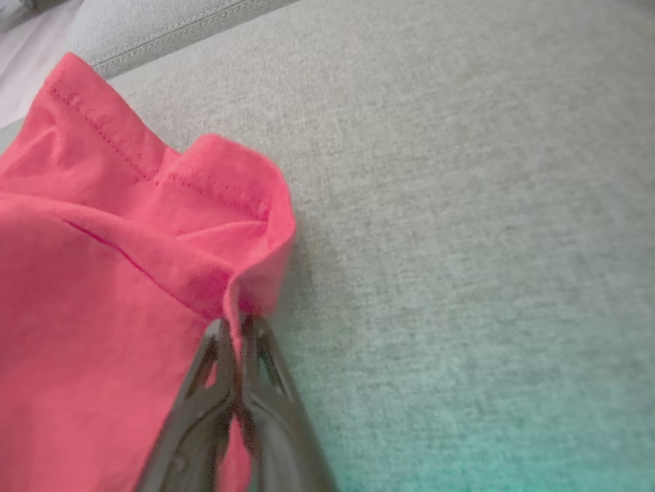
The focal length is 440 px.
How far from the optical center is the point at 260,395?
0.075m

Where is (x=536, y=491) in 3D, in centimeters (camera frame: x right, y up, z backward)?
(3.5, -4.2, -7.8)

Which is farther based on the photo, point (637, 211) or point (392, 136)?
point (392, 136)

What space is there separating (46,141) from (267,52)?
0.367ft

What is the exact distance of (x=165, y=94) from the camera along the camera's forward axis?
0.210 m

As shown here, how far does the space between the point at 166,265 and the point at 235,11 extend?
0.375 metres

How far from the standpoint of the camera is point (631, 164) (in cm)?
12.0

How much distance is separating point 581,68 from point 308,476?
0.142 m

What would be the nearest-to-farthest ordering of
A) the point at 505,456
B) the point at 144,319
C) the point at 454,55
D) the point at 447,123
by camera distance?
the point at 505,456
the point at 144,319
the point at 447,123
the point at 454,55

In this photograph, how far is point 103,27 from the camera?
0.431 m

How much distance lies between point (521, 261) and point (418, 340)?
0.030 m

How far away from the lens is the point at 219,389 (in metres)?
0.076

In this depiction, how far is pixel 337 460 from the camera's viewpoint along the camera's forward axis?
3.34 inches

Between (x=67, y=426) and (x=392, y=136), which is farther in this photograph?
(x=392, y=136)

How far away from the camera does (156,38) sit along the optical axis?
1.365 ft

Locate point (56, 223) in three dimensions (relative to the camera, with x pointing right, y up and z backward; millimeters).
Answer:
(-71, 7, -105)

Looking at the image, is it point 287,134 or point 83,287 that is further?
point 287,134

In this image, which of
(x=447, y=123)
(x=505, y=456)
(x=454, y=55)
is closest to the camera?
(x=505, y=456)

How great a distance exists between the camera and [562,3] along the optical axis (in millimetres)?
176

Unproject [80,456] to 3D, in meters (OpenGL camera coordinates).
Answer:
(-0.055, -0.047, -0.085)

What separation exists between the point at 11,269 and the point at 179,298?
0.144ft

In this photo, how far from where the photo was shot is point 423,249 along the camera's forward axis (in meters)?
0.114

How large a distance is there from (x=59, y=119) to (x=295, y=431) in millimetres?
141
